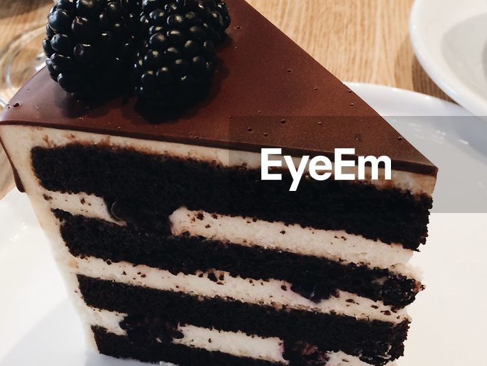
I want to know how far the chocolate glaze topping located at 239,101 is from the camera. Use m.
Close to 0.23 m.

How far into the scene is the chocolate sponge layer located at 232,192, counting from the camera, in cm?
24 cm.

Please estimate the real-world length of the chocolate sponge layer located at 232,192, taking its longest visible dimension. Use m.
I'd say 0.09 m.

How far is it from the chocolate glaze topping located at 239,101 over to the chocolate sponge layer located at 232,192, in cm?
I get 2 cm.

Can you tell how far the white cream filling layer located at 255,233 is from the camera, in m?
Approximately 0.25 m.

